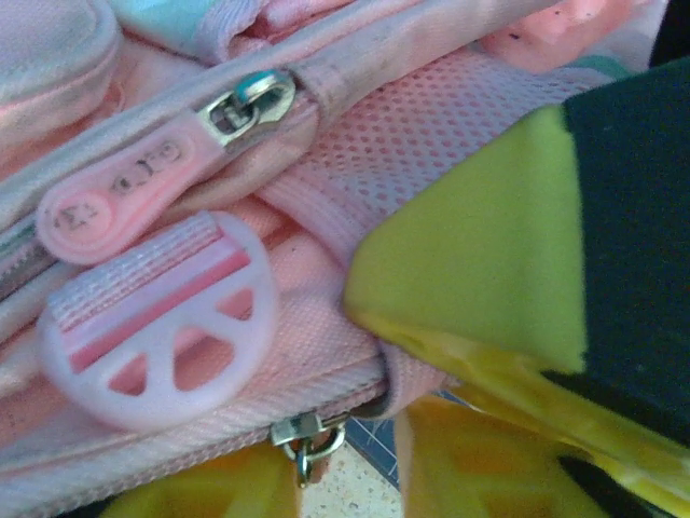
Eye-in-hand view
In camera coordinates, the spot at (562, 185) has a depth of 0.047 m.
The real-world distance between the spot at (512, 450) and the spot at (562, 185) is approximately 0.042 m.
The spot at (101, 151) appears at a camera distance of 0.067 m.
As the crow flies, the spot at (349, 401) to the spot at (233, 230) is 0.031 m.
